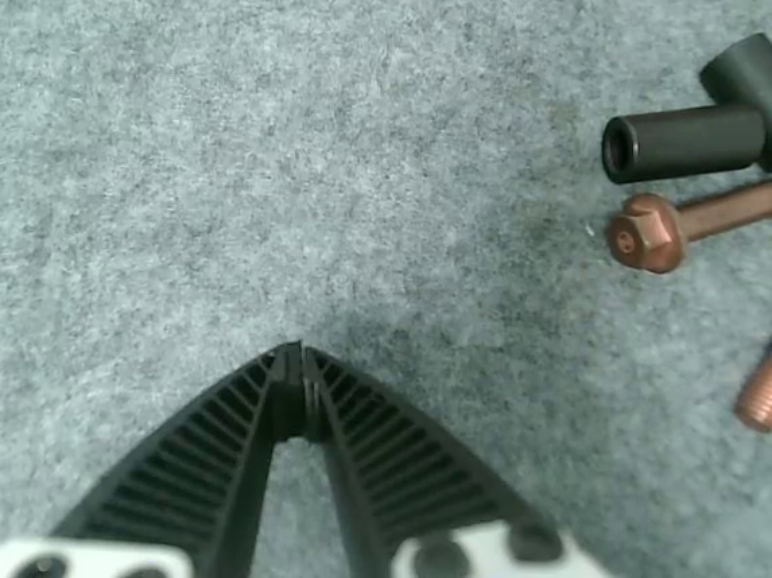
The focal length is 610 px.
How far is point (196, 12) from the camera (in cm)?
18.6
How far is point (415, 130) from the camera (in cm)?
17.4
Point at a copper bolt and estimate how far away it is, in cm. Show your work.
Location: (651, 235)
Edge pixels: (607, 238), (747, 224)
Apparent size = √((747 - 607)² + (238 - 224)²) = 141 px
Real size ≈ 3.6 cm
Depth = focal length × real size / apparent size = 610 × 3.6 / 141 = 15.6 cm
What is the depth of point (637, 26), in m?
0.183
